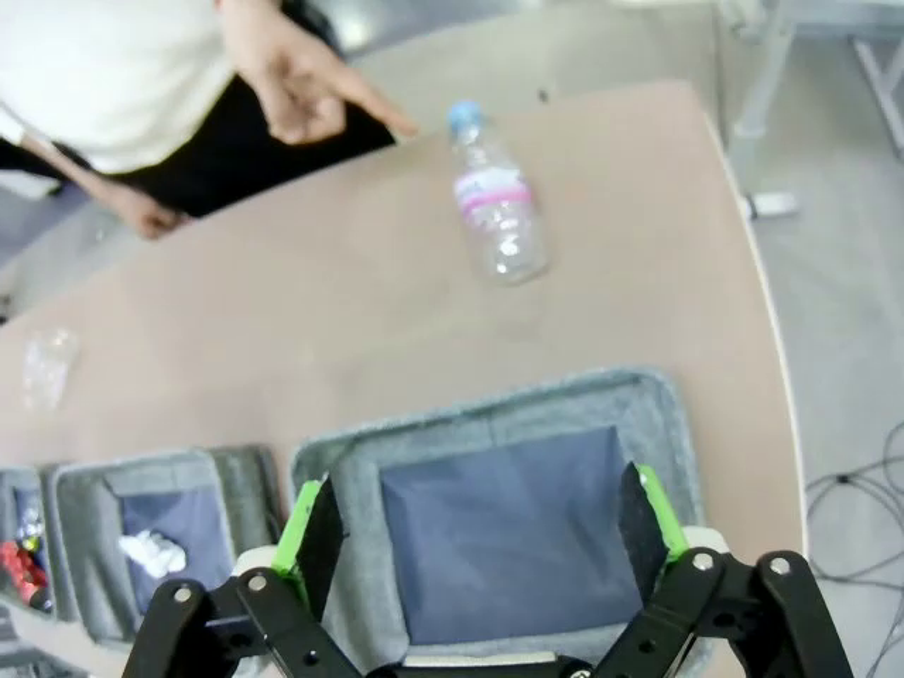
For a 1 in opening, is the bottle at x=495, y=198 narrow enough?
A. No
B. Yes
A
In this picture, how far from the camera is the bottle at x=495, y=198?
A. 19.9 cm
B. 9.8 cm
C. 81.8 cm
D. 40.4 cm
D
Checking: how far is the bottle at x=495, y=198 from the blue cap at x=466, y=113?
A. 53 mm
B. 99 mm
B
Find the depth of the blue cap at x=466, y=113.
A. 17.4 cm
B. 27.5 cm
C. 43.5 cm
C
